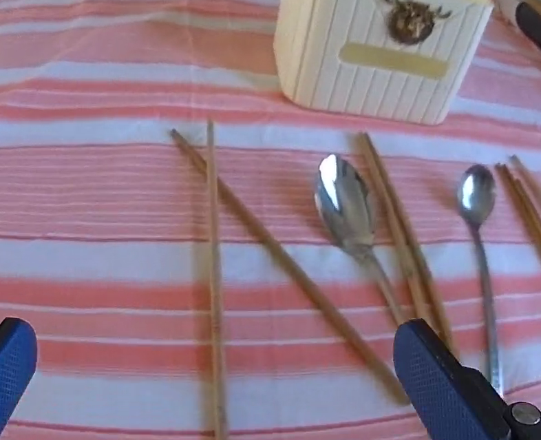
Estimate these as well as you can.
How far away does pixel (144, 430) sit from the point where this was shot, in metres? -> Estimated at 0.166 metres.
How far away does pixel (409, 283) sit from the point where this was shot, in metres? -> Estimated at 0.242 metres.
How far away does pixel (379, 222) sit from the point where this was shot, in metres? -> Estimated at 0.271 metres.
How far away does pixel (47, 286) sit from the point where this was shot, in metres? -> Estimated at 0.200 metres.
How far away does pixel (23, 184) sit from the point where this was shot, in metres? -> Estimated at 0.238 metres.
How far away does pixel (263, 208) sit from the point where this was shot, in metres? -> Estimated at 0.261 metres.
